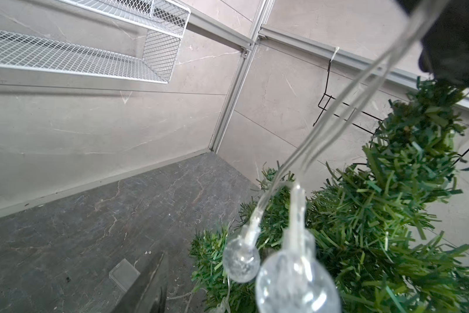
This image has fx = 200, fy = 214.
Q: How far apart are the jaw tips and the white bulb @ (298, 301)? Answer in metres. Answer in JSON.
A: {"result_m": 0.042}
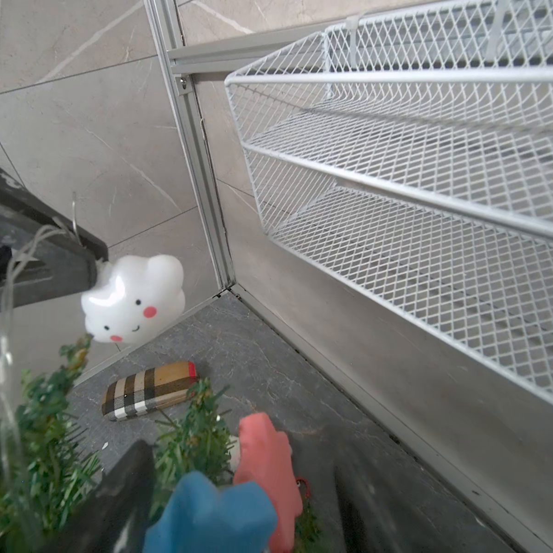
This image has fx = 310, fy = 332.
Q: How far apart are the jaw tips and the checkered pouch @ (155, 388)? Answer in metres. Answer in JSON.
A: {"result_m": 0.434}
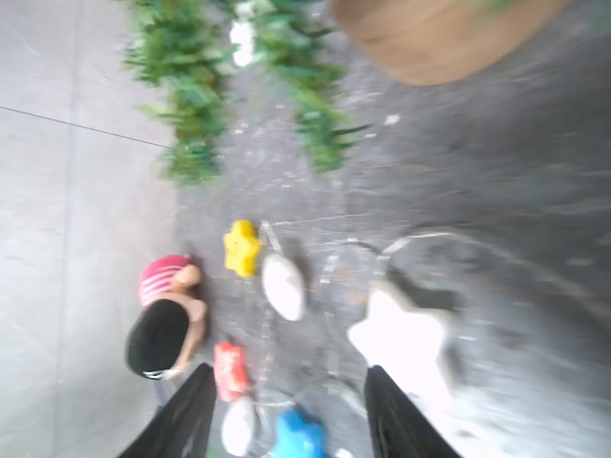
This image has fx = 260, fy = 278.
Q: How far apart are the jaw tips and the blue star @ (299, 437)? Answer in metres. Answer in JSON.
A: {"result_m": 0.145}
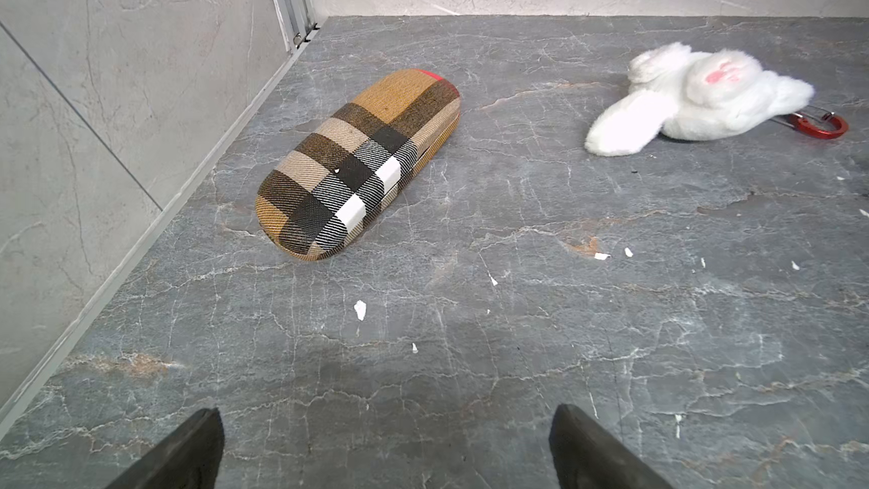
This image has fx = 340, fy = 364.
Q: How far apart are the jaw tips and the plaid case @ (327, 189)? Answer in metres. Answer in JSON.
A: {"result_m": 0.121}
